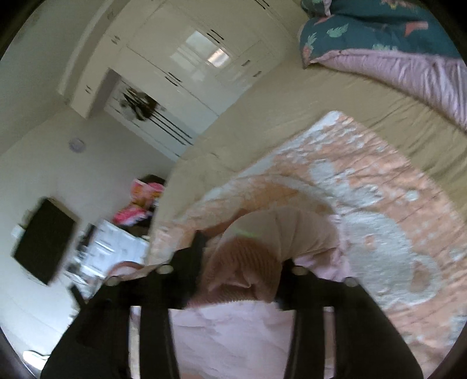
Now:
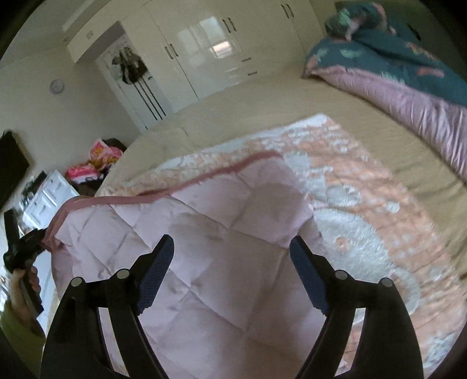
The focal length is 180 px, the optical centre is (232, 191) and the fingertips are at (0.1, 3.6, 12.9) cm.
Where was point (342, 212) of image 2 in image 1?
[366, 212]
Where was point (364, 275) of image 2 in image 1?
[388, 266]
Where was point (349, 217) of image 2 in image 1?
[373, 216]
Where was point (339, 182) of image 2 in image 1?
[361, 183]
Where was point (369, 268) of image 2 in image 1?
[393, 259]
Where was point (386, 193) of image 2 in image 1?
[404, 182]
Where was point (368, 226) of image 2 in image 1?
[390, 220]
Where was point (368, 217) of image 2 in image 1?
[390, 212]
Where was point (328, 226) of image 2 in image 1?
[356, 229]
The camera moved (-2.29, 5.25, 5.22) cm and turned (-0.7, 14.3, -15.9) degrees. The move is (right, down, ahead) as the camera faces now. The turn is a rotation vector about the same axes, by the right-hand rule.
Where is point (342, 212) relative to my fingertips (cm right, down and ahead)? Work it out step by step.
Match in image 1: (366, 212)
Lens distortion: too large to triangulate
Estimated depth ≈ 23.5 cm
Right of the camera ≈ 16.7 cm
Down from the camera ≈ 3.1 cm
From the fingertips = (right, down, depth) - fingertips = (16.7, 3.1, 23.5) - (0.1, 3.6, 12.9) = (16.6, -0.5, 10.6) cm
Between the fingers? no
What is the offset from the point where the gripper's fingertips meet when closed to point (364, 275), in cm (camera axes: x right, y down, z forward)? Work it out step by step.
Match in image 1: (388, 266)
Lens distortion: too large to triangulate
Estimated depth ≈ 15.8 cm
Right of the camera ≈ 16.2 cm
Down from the camera ≈ 10.3 cm
From the fingertips = (right, down, depth) - fingertips = (16.2, 10.3, 15.8) - (0.1, 3.6, 12.9) = (16.1, 6.7, 2.9) cm
Between the fingers? no
